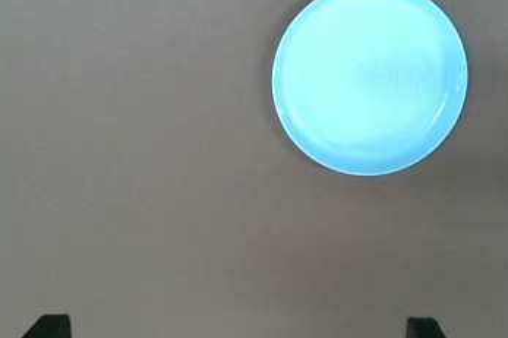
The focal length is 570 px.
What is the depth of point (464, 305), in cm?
60.9
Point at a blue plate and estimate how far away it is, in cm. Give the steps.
Location: (372, 63)
Opposite edges: (273, 78), (466, 78)
Apparent size = 466 − 273 = 193 px
Actual size ≈ 18.5 cm
Depth = focal length × actual size / apparent size = 570 × 18.5 / 193 = 54.6 cm
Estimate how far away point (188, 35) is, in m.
0.557
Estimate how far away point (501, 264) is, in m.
0.598
